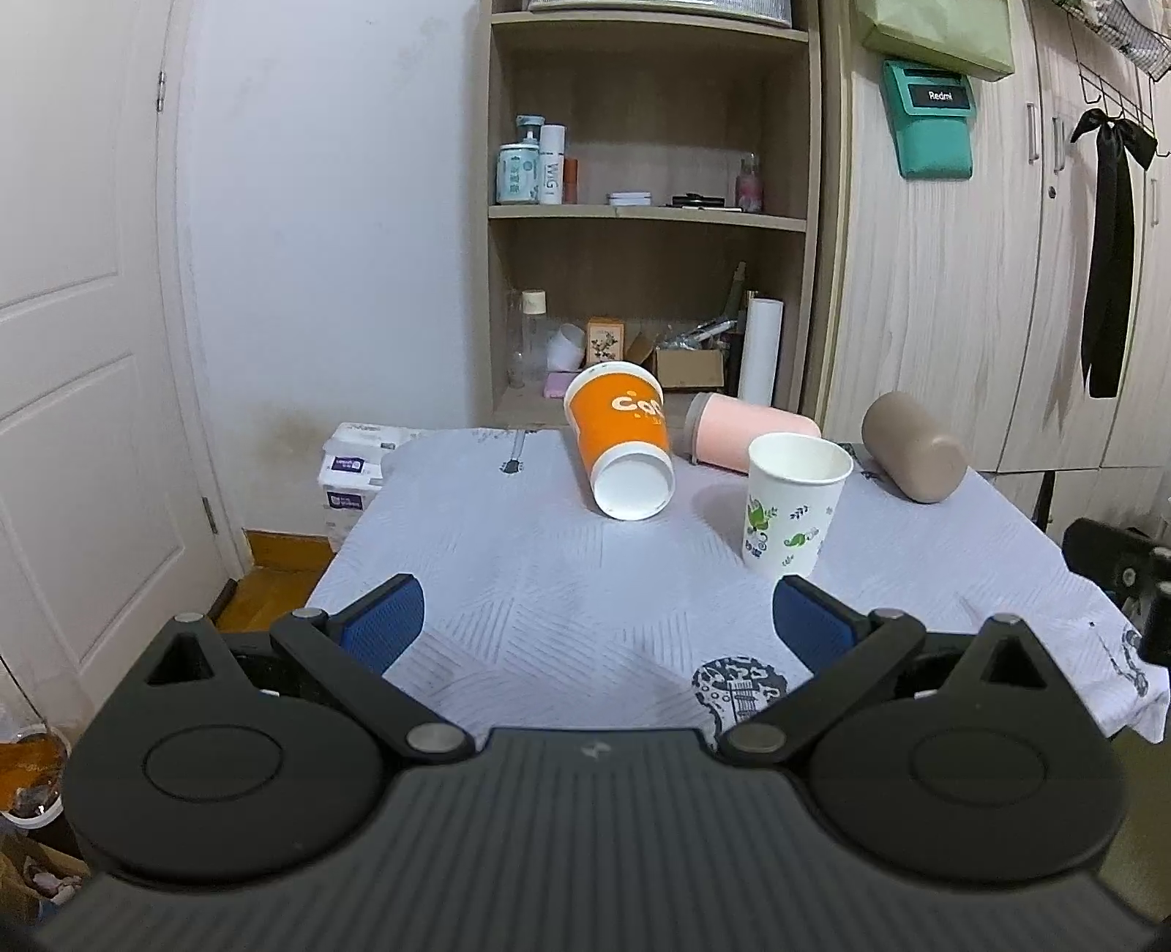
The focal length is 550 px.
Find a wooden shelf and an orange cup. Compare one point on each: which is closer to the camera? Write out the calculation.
Wooden shelf: at (648, 213), depth ~ 74.1 cm
Orange cup: at (623, 440), depth ~ 40.5 cm
Comparison: 40.5 < 74.1
Closer to the camera: orange cup
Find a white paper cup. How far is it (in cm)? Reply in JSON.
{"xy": [795, 504], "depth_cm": 31.8}
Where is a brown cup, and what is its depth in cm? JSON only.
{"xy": [915, 458], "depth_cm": 42.5}
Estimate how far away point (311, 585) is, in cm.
138.8
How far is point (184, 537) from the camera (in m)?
1.133
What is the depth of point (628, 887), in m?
0.037
